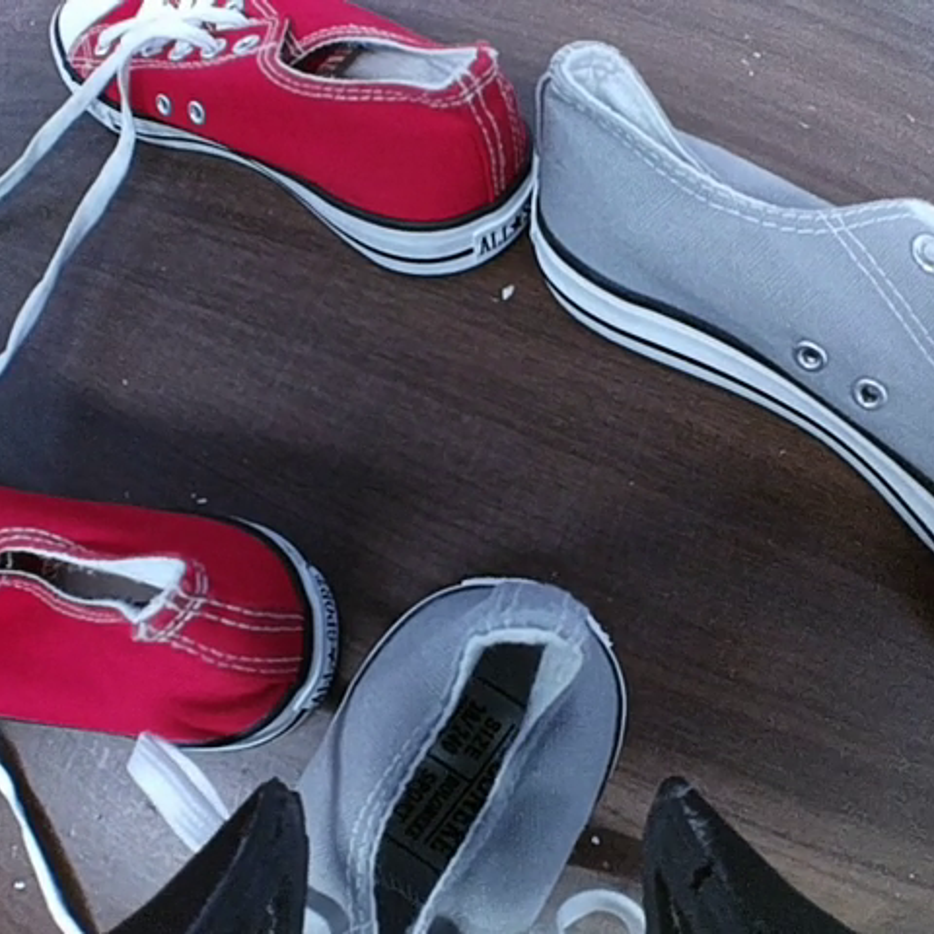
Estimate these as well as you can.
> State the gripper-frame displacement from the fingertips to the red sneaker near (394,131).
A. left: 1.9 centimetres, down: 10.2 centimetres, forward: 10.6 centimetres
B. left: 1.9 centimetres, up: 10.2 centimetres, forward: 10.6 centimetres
B. left: 1.9 centimetres, up: 10.2 centimetres, forward: 10.6 centimetres
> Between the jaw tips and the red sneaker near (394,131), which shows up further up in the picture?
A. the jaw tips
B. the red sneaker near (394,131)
B. the red sneaker near (394,131)
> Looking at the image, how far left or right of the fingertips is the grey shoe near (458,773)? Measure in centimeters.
Left: 0.2 centimetres.
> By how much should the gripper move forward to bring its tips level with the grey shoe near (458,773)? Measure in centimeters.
1.7 centimetres.
